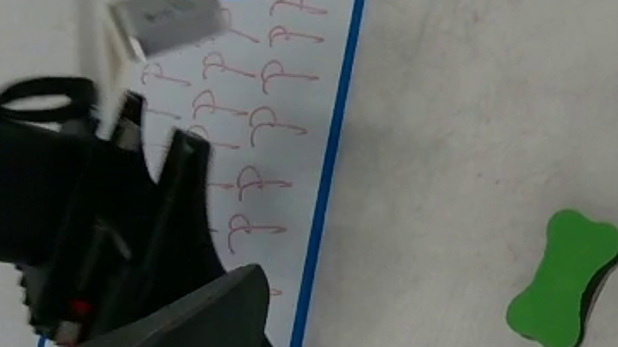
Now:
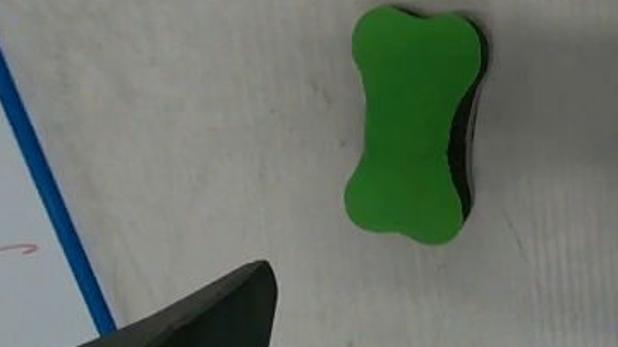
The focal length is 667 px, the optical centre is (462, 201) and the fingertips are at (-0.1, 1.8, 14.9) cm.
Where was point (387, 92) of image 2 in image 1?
[558, 250]
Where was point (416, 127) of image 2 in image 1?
[568, 275]
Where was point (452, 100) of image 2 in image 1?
[594, 265]
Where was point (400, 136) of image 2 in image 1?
[558, 277]
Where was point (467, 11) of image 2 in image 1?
[615, 227]
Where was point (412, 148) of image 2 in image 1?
[562, 286]
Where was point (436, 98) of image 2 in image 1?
[585, 260]
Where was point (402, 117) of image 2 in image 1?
[562, 267]
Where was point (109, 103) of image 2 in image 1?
[379, 223]
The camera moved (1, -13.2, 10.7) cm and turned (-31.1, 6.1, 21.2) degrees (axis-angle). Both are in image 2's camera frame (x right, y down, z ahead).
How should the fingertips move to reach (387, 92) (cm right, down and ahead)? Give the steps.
Match in image 1: (558, 250)
Lens distortion: small
Corrected for the turn = (558, 250) rotated by (31.1, -6.1, -21.2) degrees = (433, -158)
Shift in y = -158 - 92 = -250 px
Pixels from centre = -158 - 201 = -359 px
Depth = (focal length * move down - pixels from centre * move ahead) / shift = (667 * (-13.2) - (-359) * 10.7) / (-250) = (-8804.4 - (-3841.3)) / (-250) = -4963.1 / (-250) = 19.9 cm
Right of the camera = (x - centre x) * depth / focal length = (387 - 462) * 19.9 / 667 = -2.2 cm
Down from the camera = (y - centre y) * depth / focal length = (92 - 201) * 19.9 / 667 = -3.3 cm
From the fingertips = (right, down, depth) - fingertips = (-2.2, -3.3, 19.9) - (-0.1, 1.8, 14.9) = (-2.1, -5.1, 5.0) cm
Between the fingers? no
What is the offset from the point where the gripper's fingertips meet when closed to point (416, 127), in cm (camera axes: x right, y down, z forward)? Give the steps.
Match in image 1: (568, 275)
Lens distortion: small
Corrected for the turn = (568, 275) rotated by (31.1, -6.1, -21.2) degrees = (452, -133)
Shift in y = -133 - 127 = -260 px
Pixels from centre = -133 - 201 = -334 px
Depth = (focal length * move down - pixels from centre * move ahead) / shift = (667 * (-13.2) - (-334) * 10.7) / (-260) = (-8804.4 - (-3573.8)) / (-260) = -5230.6 / (-260) = 20.1 cm
Right of the camera = (x - centre x) * depth / focal length = (416 - 462) * 20.1 / 667 = -1.4 cm
Down from the camera = (y - centre y) * depth / focal length = (127 - 201) * 20.1 / 667 = -2.2 cm
From the fingertips = (right, down, depth) - fingertips = (-1.4, -2.2, 20.1) - (-0.1, 1.8, 14.9) = (-1.3, -4.0, 5.2) cm
Between the fingers? no
